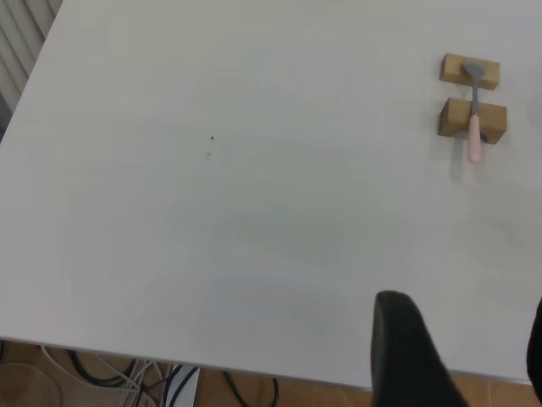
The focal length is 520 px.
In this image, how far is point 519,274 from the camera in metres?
0.495

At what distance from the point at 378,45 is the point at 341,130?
0.427 ft

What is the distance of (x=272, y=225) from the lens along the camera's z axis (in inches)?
20.06

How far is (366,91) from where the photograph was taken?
58.4 cm

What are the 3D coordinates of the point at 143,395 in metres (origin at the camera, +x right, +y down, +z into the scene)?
(-0.317, 0.443, 1.247)

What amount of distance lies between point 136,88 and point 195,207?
16.3cm

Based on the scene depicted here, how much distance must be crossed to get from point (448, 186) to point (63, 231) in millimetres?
383

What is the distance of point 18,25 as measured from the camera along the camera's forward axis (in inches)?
28.12

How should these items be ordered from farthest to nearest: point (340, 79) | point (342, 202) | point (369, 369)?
point (340, 79), point (342, 202), point (369, 369)

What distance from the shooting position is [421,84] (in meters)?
0.591

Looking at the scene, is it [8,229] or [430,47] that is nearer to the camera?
[8,229]

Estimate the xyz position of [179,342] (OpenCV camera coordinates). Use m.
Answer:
(-0.085, 0.117, 0.458)

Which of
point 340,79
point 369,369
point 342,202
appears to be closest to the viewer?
point 369,369

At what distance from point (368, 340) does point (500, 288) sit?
135mm

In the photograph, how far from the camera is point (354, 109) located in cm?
57.3

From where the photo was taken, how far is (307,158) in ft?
1.784

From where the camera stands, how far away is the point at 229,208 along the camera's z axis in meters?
0.516

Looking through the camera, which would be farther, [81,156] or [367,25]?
[367,25]

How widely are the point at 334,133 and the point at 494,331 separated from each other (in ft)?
0.821

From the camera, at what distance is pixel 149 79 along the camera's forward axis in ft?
1.912

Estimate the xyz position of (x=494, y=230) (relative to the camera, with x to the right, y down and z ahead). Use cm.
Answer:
(21.5, 2.0, 51.4)

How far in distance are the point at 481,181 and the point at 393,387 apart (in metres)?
0.496

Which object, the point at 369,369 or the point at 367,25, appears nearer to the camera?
the point at 369,369
